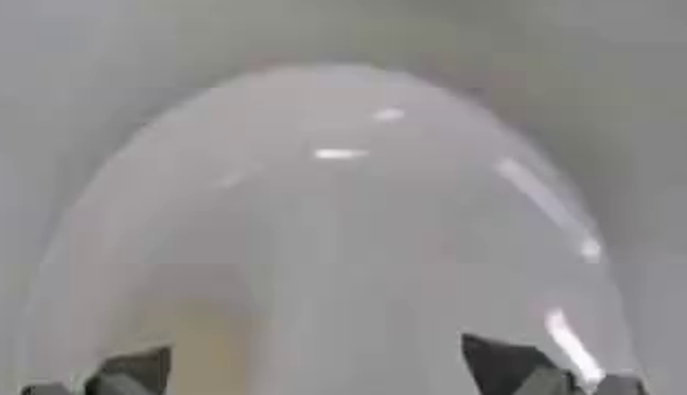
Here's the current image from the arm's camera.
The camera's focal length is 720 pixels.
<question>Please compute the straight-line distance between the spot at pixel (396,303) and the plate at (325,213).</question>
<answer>Approximately 6.1cm.</answer>
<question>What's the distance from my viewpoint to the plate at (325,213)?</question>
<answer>Approximately 38.0cm.</answer>
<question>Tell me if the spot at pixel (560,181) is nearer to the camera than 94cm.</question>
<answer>Yes.</answer>
